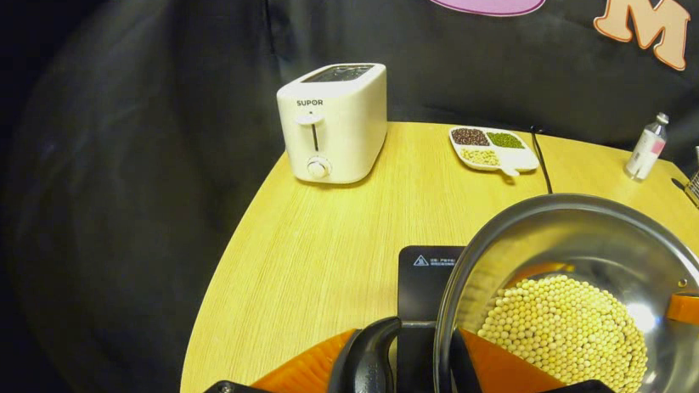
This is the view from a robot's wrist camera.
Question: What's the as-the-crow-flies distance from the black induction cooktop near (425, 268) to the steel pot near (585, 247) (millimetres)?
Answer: 146 millimeters

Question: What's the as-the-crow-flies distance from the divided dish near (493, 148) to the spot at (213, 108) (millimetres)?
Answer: 511 millimeters

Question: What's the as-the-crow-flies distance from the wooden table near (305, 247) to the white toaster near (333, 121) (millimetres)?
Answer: 179 millimeters

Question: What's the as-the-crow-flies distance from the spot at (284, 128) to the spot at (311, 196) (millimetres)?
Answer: 119 millimeters

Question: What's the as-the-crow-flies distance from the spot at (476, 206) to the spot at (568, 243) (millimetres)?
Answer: 183 millimeters

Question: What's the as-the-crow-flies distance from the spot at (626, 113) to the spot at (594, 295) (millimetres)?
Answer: 610 millimeters

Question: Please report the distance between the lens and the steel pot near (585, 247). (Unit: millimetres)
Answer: 156 millimeters

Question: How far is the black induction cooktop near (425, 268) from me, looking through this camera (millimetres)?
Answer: 227 millimeters

